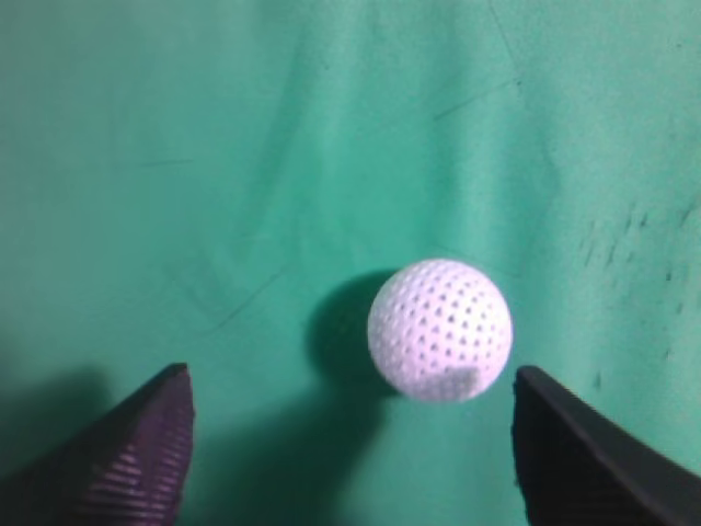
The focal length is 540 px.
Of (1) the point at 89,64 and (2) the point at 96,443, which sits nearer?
(2) the point at 96,443

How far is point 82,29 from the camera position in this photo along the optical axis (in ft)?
0.660

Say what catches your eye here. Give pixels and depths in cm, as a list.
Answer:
- ball (439, 329): 14.3 cm

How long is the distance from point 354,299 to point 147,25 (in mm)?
125

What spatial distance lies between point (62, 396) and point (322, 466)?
0.099m

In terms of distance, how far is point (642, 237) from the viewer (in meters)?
0.172

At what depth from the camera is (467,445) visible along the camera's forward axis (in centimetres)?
17.9

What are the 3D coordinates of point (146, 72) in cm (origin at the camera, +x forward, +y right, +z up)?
(19.7, -7.5, 6.2)

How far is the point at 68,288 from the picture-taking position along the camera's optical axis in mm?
199

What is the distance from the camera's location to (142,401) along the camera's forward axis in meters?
0.093

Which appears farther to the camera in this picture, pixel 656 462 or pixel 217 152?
pixel 217 152

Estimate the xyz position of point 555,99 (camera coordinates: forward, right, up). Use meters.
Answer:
(0.177, 0.066, 0.047)

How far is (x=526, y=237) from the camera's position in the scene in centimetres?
17.7

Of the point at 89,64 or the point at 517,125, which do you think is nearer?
the point at 517,125

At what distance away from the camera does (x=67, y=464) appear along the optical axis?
0.245ft

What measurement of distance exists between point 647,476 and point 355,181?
12.8cm

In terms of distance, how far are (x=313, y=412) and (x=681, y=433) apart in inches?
4.65

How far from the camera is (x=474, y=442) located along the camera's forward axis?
0.179m
